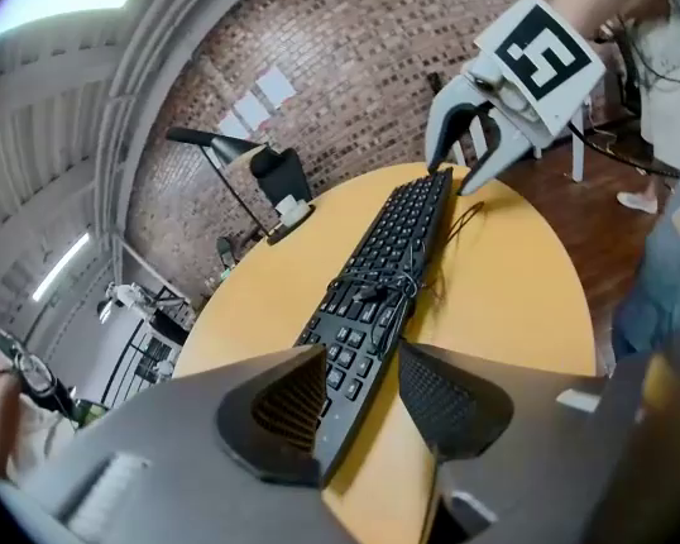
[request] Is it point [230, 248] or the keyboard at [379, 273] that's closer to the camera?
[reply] The keyboard at [379, 273].
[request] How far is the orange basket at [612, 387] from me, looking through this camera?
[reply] I don't see the orange basket anywhere in the frame.
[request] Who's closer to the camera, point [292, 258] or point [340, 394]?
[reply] Point [340, 394].
